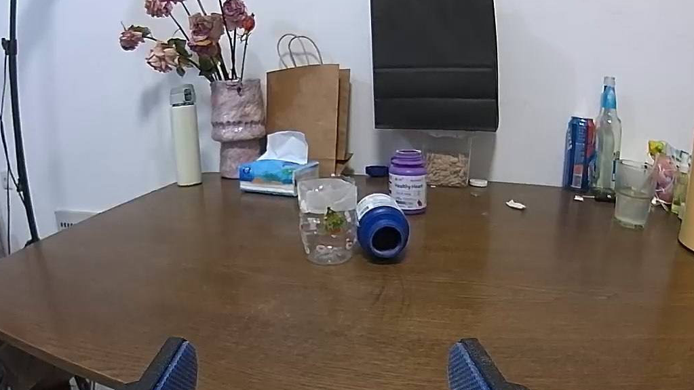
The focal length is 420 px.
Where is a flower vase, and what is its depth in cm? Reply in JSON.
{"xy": [236, 101], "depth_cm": 91.2}
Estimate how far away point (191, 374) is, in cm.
10.6
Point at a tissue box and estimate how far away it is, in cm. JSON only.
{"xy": [266, 175], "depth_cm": 80.1}
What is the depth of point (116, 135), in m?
1.191
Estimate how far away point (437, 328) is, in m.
0.347
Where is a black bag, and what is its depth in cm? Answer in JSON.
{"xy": [432, 28], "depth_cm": 72.8}
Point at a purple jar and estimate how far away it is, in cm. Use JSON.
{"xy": [406, 169], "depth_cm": 64.3}
